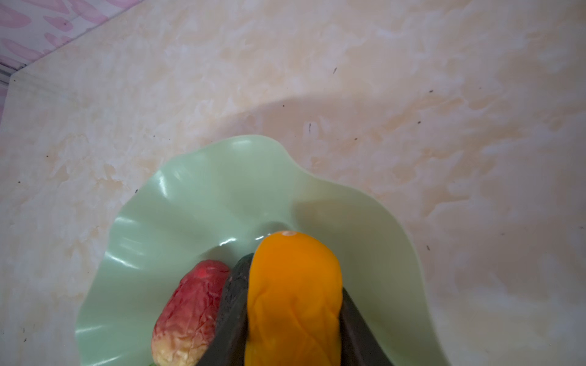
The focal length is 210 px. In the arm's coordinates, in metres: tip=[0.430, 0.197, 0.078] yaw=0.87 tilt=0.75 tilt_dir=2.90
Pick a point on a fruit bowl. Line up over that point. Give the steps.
Fruit bowl: at (233, 192)
Where the gripper would land: (289, 299)
Error right in the image: about -0.048 m
Error up in the image: about 0.052 m
Image right, in the arm's axes = (cos(yaw), sin(yaw)) = (cos(0.87), sin(0.87)) = (0.645, 0.764)
Image up, in the arm's axes = (-sin(yaw), cos(yaw)) = (-0.764, 0.645)
Move = error right * image right + error up * image up = -0.048 * (0.645, 0.764) + 0.052 * (-0.764, 0.645) = (-0.071, -0.003) m
Goal = tip + move = (0.430, 0.197) + (-0.071, -0.003) = (0.359, 0.194) m
Distance to move = sqrt((-0.071)^2 + (-0.003)^2) = 0.071 m
Lined up to begin with (within 0.02 m)? 0.071 >= 0.02, so no
